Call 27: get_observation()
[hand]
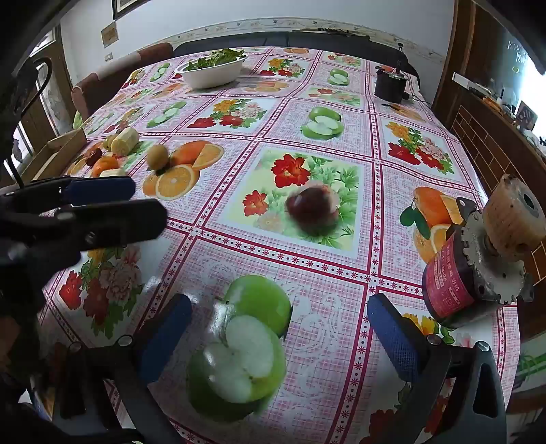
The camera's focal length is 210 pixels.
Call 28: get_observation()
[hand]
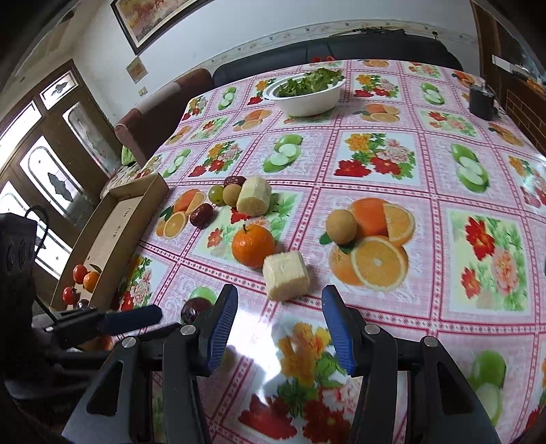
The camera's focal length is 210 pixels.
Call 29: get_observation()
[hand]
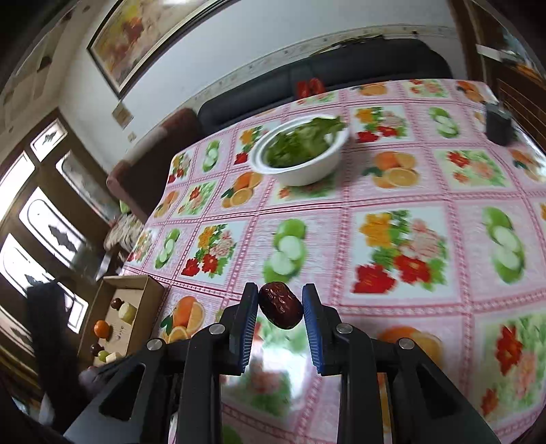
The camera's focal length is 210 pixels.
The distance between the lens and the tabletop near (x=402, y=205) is 20.1cm.
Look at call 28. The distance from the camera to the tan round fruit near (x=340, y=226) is 15.8cm.
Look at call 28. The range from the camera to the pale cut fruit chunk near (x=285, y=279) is 13.8cm.
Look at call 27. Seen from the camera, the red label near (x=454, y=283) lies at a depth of 7.9cm.
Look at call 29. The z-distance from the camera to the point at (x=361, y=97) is 32.2cm.
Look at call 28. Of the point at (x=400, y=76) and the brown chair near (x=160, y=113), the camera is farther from the brown chair near (x=160, y=113).
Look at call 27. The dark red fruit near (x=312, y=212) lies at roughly 15.0cm from the camera.
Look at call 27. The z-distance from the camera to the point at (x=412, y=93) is 32.6cm.
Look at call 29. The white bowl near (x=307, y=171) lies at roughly 24.7cm from the camera.
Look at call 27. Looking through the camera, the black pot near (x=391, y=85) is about 27.3cm away.
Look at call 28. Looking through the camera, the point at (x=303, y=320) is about 14.3cm away.
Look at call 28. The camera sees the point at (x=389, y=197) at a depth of 18.0cm.
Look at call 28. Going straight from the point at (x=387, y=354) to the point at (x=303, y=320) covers 8.7cm.
